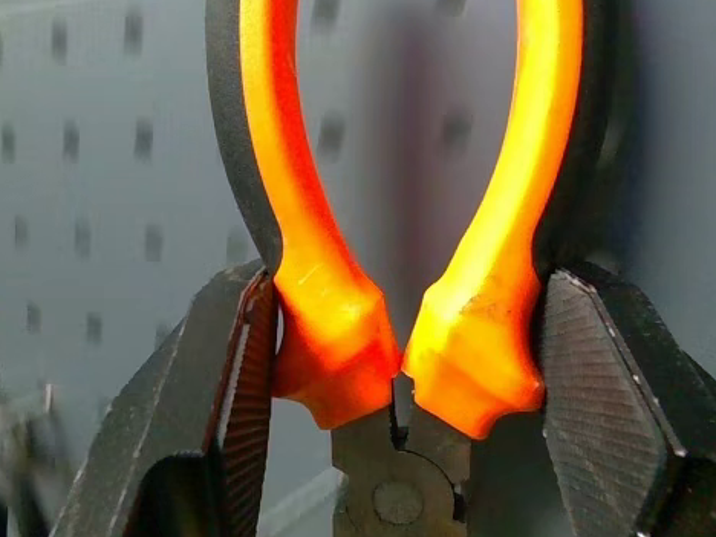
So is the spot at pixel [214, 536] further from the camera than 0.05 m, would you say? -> Yep.
